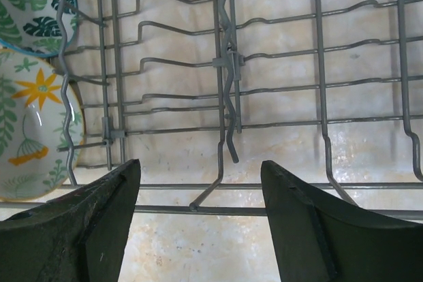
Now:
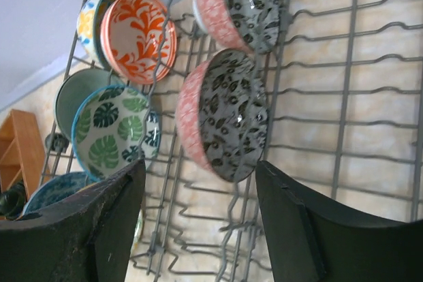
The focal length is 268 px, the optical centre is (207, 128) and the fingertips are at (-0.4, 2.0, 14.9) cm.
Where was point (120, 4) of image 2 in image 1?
out of view
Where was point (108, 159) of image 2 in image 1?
[4, 34]
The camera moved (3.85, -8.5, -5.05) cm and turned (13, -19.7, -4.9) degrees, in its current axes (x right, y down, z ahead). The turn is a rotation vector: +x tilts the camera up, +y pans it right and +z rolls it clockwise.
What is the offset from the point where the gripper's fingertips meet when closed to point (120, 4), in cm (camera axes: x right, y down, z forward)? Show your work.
Match in image 1: out of view, so can't triangulate
Estimated depth ≈ 32.7 cm
Right of the camera ≈ -10.7 cm
Down from the camera ≈ -15.3 cm
From the fingertips = (right, down, depth) - fingertips = (-10.7, -15.3, 32.7) - (-0.4, 2.0, 14.9) = (-10.3, -17.3, 17.8) cm
If I closed now, would that point be between the fingertips? no
